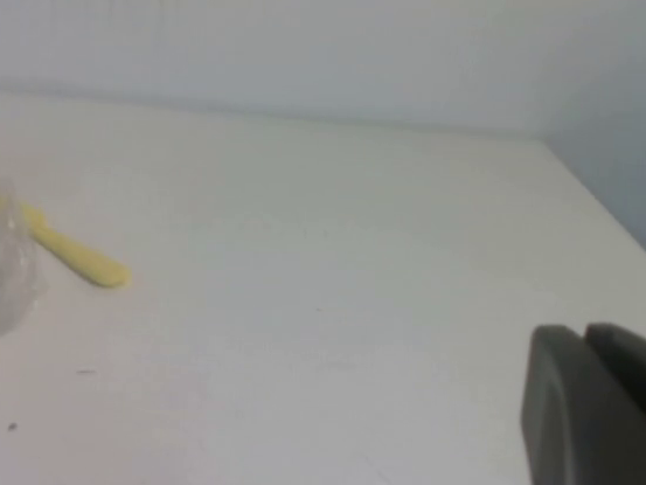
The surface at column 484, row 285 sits 47.8 centimeters from the camera.
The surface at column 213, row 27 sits 69.3 centimeters from the camera.
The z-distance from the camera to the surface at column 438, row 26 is 69.9 centimeters.
